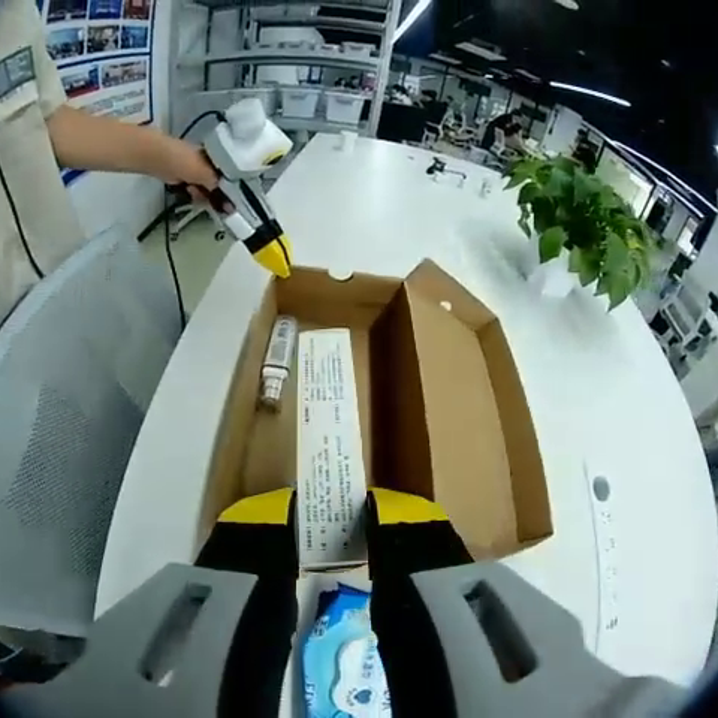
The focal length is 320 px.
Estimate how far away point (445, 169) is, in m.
1.052
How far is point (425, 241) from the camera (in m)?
0.623
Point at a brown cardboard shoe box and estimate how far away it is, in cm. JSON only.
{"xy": [449, 440], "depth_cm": 25.1}
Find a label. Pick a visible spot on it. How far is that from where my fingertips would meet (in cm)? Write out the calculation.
Where the fingertips would meet: pixel (359, 482), depth ≈ 12.8 cm
Label: pixel (329, 500), depth ≈ 10.8 cm
Forward = object depth - fingertip depth = 10.8 - 12.8 = -2.0 cm
Right of the fingertips ≈ -1.3 cm
Down from the fingertips ≈ -0.1 cm
Distance = √(forward² + right² + down²) = √((-2.0)² + (-1.3)² + (-0.1)²) = 2.4 cm
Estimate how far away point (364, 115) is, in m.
1.892
